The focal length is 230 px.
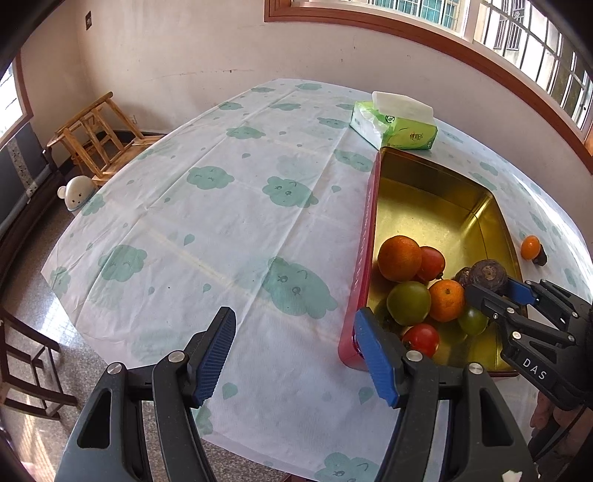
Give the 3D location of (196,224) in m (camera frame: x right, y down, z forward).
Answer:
(-0.103, -0.029, 0.221)

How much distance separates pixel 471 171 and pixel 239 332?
475 millimetres

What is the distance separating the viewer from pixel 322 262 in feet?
0.665

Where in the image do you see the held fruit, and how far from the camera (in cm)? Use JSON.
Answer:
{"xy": [487, 273], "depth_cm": 14.1}

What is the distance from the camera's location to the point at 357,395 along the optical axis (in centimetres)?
14.0

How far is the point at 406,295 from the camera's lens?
0.504 feet

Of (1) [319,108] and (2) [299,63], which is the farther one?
(2) [299,63]

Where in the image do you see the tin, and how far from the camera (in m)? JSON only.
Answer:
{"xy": [426, 208], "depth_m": 0.250}

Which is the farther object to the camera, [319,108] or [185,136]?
[319,108]

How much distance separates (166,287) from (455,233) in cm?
32.4

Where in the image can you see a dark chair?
(26, 363)

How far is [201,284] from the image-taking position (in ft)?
0.605

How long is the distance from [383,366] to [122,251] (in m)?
0.258

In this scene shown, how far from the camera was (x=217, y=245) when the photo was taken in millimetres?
208

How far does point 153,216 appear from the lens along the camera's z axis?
0.741 ft

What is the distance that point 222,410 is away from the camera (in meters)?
0.130

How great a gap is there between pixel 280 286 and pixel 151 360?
0.423 ft

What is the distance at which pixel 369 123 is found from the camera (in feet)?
1.006

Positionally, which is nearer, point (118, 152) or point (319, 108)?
point (319, 108)

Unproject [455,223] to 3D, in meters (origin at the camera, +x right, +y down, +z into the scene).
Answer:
(0.208, -0.037, 0.241)
